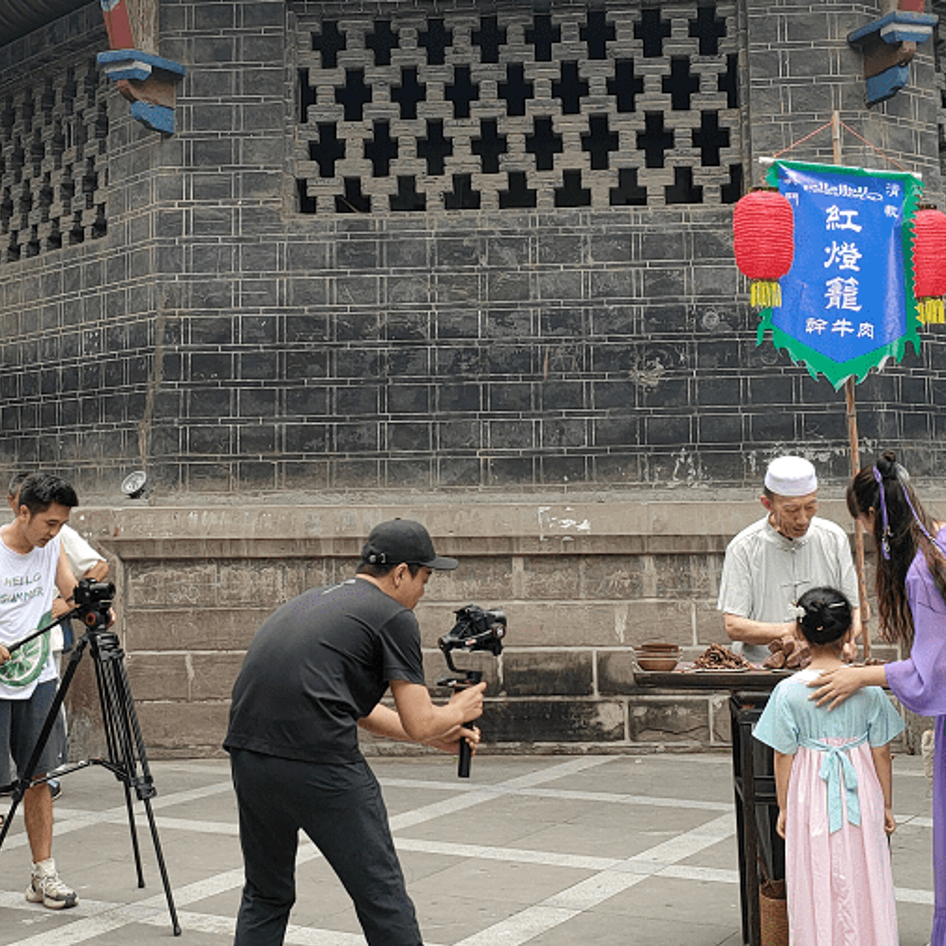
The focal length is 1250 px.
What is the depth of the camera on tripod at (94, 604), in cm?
514.8
